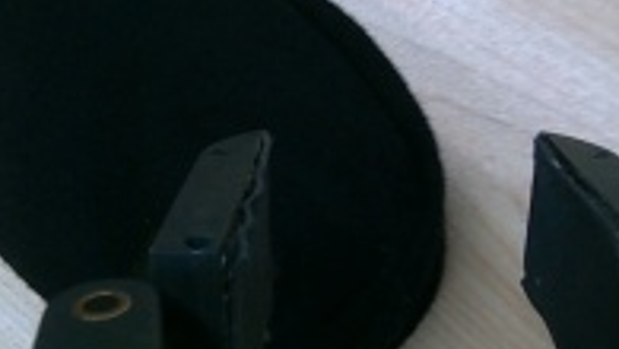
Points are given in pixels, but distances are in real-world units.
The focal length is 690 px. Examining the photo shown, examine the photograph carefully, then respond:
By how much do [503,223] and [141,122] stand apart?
7.6cm

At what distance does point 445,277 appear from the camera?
13.9 cm

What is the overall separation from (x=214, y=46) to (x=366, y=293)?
56mm

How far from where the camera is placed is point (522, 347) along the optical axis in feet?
0.451

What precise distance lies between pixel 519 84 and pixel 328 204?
0.047 metres

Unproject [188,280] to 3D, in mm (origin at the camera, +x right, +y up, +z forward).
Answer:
(-13, -11, 74)

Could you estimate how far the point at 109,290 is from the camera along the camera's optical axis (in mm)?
75

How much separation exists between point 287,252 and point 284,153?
1.8 centimetres

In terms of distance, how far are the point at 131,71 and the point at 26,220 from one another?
3.9 centimetres

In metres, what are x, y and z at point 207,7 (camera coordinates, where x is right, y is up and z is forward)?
(-0.020, 0.033, 0.137)

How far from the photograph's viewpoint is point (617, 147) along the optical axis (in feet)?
0.442

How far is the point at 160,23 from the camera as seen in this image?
0.457 feet

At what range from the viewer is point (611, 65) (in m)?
0.135

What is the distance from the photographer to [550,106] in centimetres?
13.7

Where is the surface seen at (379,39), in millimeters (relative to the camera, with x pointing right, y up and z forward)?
(15, 28, 143)

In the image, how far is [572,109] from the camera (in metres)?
0.136

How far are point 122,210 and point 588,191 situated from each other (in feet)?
0.295

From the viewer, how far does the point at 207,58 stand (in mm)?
136
